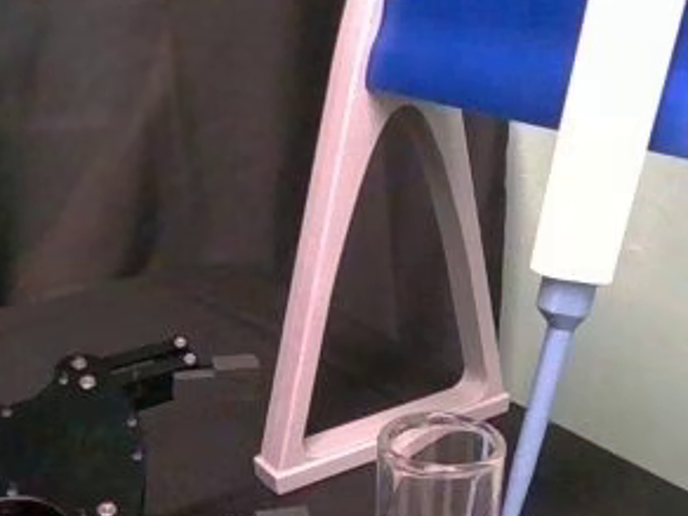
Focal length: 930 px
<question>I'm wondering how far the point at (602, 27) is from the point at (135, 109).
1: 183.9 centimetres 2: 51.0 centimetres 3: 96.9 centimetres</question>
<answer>2</answer>
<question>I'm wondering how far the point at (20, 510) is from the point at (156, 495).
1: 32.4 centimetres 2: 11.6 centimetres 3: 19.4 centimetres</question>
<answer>3</answer>
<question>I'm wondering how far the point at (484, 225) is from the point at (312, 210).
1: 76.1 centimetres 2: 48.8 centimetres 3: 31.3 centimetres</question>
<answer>2</answer>
